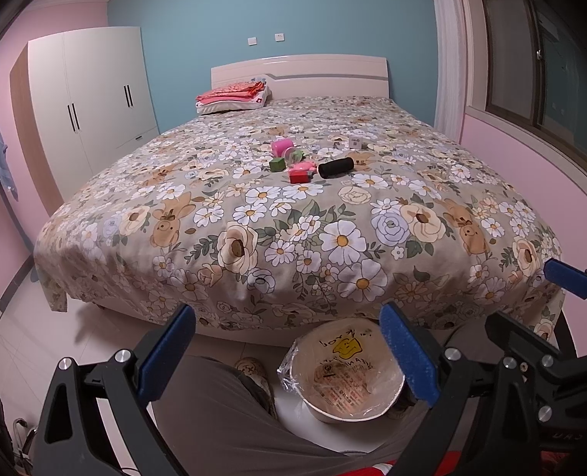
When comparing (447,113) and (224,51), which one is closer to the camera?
(447,113)

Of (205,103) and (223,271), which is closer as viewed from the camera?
(223,271)

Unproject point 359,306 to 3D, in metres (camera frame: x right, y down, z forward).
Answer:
(0.116, 0.120, 0.391)

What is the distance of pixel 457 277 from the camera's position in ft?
1.092

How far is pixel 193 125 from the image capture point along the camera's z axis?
151.5 centimetres

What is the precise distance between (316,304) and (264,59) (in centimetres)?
237.2

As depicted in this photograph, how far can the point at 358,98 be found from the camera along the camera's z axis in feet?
5.831

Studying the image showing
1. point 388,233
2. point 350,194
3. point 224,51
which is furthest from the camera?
point 224,51

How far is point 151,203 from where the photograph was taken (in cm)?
49.5

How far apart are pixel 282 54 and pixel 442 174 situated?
83.35 inches

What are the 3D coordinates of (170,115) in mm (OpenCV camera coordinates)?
(-1474, -1489, 2283)

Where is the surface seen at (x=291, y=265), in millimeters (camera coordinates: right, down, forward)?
(-3, 44, 379)

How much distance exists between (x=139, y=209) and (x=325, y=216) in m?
0.427

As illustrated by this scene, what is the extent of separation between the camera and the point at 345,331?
54.2 centimetres

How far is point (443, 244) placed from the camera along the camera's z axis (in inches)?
13.42

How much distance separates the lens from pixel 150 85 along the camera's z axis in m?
2.012

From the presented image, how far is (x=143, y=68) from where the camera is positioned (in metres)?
1.808

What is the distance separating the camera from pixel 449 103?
1.505 m

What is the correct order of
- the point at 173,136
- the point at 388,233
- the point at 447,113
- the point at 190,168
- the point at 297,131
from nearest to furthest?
1. the point at 388,233
2. the point at 190,168
3. the point at 297,131
4. the point at 173,136
5. the point at 447,113

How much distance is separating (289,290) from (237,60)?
2478 millimetres

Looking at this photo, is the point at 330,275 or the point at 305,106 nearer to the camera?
the point at 330,275

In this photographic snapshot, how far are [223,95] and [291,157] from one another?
1.626m

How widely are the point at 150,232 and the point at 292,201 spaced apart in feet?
0.982
